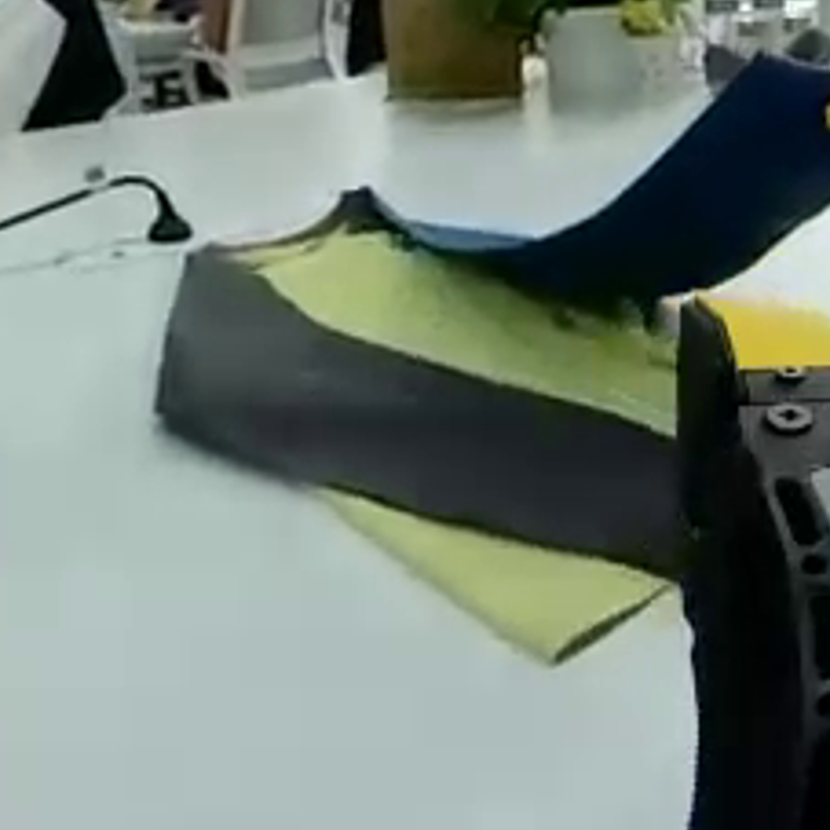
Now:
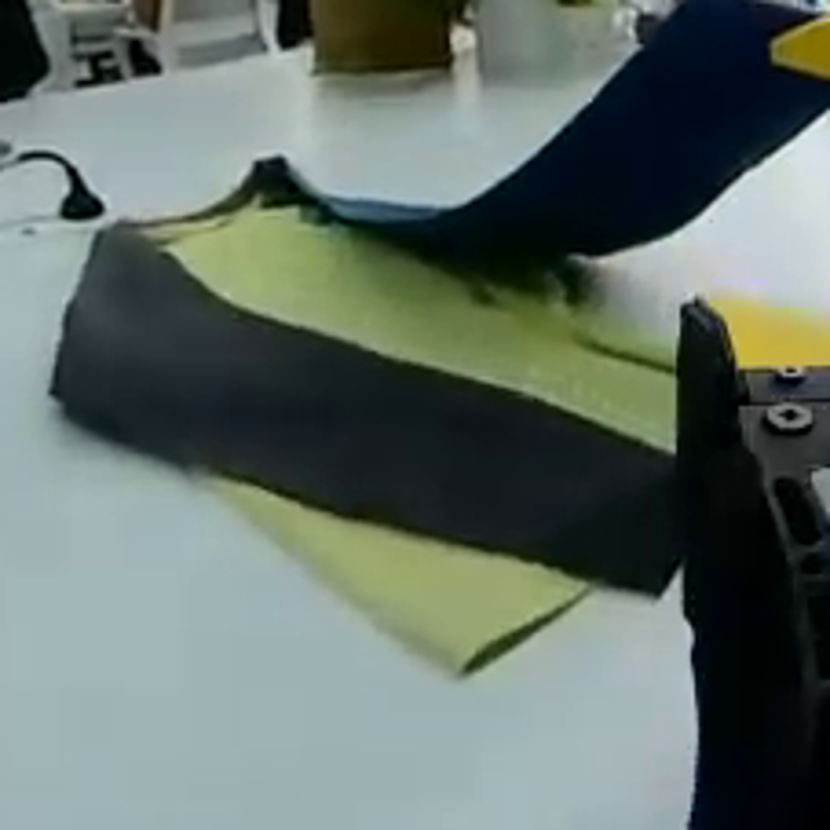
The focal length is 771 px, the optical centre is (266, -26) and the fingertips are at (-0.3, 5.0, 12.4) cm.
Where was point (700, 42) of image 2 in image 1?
[762, 104]
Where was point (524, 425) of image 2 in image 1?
[607, 441]
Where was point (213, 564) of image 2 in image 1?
[307, 566]
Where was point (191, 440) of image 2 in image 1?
[292, 453]
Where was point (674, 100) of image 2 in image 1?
[740, 156]
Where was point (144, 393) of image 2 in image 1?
[242, 408]
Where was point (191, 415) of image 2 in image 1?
[290, 429]
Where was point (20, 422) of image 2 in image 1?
[120, 434]
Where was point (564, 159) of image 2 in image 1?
[641, 204]
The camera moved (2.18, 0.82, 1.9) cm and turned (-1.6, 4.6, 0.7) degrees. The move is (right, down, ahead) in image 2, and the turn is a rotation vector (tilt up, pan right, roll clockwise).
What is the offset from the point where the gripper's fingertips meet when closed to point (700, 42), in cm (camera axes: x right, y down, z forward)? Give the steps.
In image 1: (762, 104)
Lens distortion: too large to triangulate
Depth ≈ 29.2 cm
Right of the camera ≈ 18.6 cm
Down from the camera ≈ 2.9 cm
Offset = (right, down, depth) - fingertips = (18.6, 2.9, 29.2) - (-0.3, 5.0, 12.4) = (18.9, -2.1, 16.8) cm
Would closing now pinch that exact spot? no
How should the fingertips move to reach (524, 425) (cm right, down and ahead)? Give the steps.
In image 1: (607, 441)
Lens distortion: too large to triangulate
Depth ≈ 25.2 cm
Right of the camera ≈ 10.1 cm
Down from the camera ≈ 17.7 cm
Offset = (right, down, depth) - fingertips = (10.1, 17.7, 25.2) - (-0.3, 5.0, 12.4) = (10.4, 12.7, 12.8) cm
Would closing now pinch that exact spot? no
